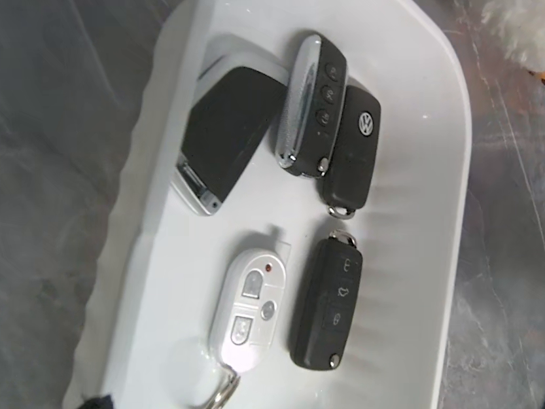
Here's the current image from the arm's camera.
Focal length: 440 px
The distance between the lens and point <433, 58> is 0.211 m.
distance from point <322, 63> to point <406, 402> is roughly 0.168 m
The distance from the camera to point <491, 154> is 0.367 m.
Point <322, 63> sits 0.214 m from the camera.
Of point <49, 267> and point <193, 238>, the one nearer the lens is point <49, 267>.
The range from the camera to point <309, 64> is 0.213 m.
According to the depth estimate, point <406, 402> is 0.226 m from the camera.
